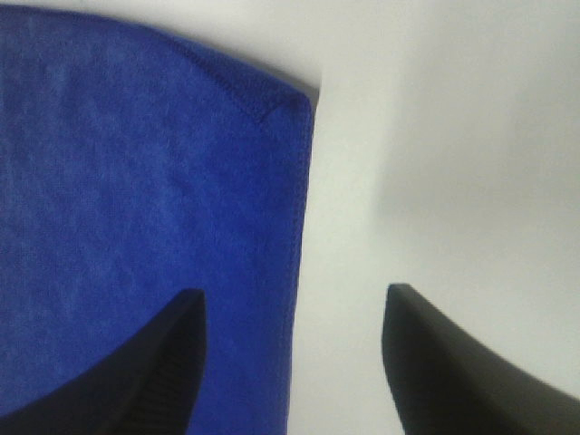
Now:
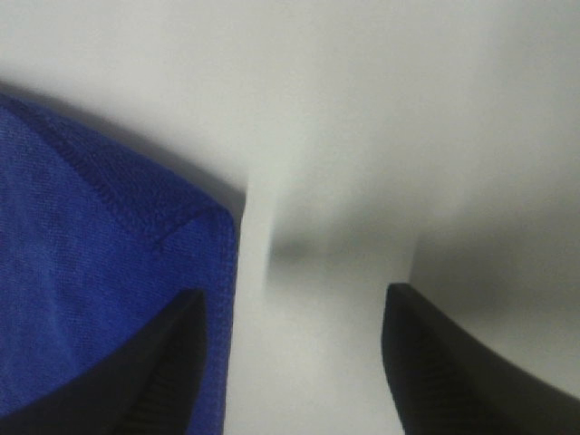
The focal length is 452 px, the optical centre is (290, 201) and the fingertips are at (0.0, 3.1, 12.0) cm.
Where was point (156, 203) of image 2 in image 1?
[261, 88]
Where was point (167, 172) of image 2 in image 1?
[259, 71]
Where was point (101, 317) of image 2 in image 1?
[202, 197]
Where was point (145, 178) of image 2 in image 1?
[251, 73]
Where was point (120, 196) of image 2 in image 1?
[236, 84]
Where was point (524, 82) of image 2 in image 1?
out of view
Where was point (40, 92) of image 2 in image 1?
[155, 20]
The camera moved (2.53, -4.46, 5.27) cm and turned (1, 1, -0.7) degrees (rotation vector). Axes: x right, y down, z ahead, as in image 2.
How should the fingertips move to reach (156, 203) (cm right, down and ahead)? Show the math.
Same point in image 1: (261, 88)
Lens distortion: small
With the camera's turn undone = (261, 88) rotated by (-1, -1, 0.7) degrees = (255, 96)
Disparity in y = 96 - 203 = -107 px
Pixels from centre = 96 - 201 = -105 px
Depth = (focal length * move down - pixels from centre * move ahead) / disparity = (452 * (-4.46) - (-105) * 5.27) / (-107) = (-2015.92 - (-553.35)) / (-107) = -1462.57 / (-107) = 13.7 cm
Right of the camera = (x - centre x) * depth / focal length = (156 - 290) * 13.7 / 452 = -4.1 cm
Down from the camera = (y - centre y) * depth / focal length = (203 - 201) * 13.7 / 452 = 0.1 cm
Offset = (right, down, depth) - fingertips = (-4.1, 0.1, 13.7) - (0.0, 3.1, 12.0) = (-4.1, -3.0, 1.7) cm
Is that point where the fingertips would close? no
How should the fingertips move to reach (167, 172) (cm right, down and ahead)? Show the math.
Same point in image 1: (259, 71)
Lens distortion: small
With the camera's turn undone = (259, 71) rotated by (-1, -1, 0.7) degrees = (253, 79)
Disparity in y = 79 - 172 = -93 px
Pixels from centre = 79 - 201 = -122 px
Depth = (focal length * move down - pixels from centre * move ahead) / disparity = (452 * (-4.46) - (-122) * 5.27) / (-93) = (-2015.92 - (-642.94)) / (-93) = -1372.98 / (-93) = 14.8 cm
Right of the camera = (x - centre x) * depth / focal length = (167 - 290) * 14.8 / 452 = -4.0 cm
Down from the camera = (y - centre y) * depth / focal length = (172 - 201) * 14.8 / 452 = -0.9 cm
Offset = (right, down, depth) - fingertips = (-4.0, -0.9, 14.8) - (0.0, 3.1, 12.0) = (-4.0, -4.0, 2.8) cm
Is that point where the fingertips would close? no
